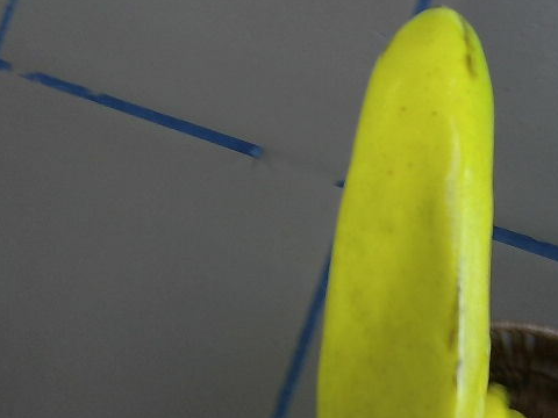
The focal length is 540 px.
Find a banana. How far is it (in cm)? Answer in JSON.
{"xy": [403, 350], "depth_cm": 11.4}
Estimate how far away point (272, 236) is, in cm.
43.7
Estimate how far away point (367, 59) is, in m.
0.428
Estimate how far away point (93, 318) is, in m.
0.480
